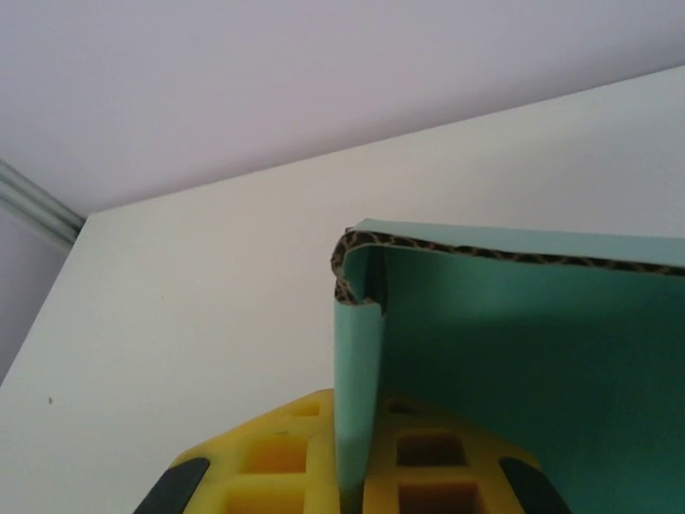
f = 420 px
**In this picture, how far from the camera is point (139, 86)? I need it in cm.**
37.0 cm

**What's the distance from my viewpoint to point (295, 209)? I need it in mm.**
402 mm

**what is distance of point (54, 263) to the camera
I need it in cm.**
52.2 cm

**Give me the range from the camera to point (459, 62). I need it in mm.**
326 mm

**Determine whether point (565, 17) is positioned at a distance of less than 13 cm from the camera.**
no

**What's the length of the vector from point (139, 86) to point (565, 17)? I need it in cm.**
34.6 cm

